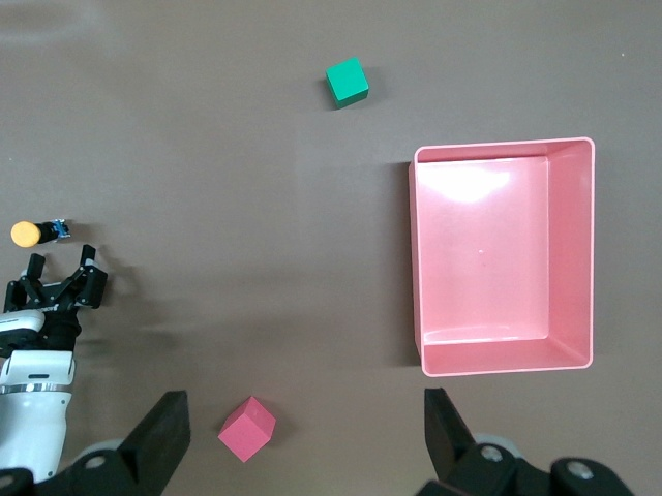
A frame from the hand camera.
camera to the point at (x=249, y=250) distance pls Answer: 65.2 cm
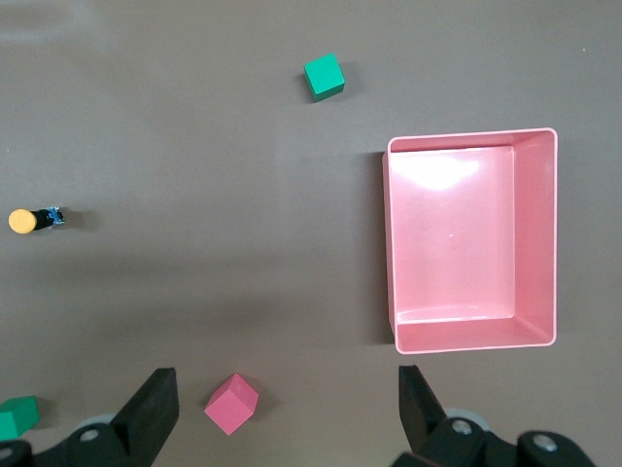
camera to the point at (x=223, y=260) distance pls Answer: 65.6 cm
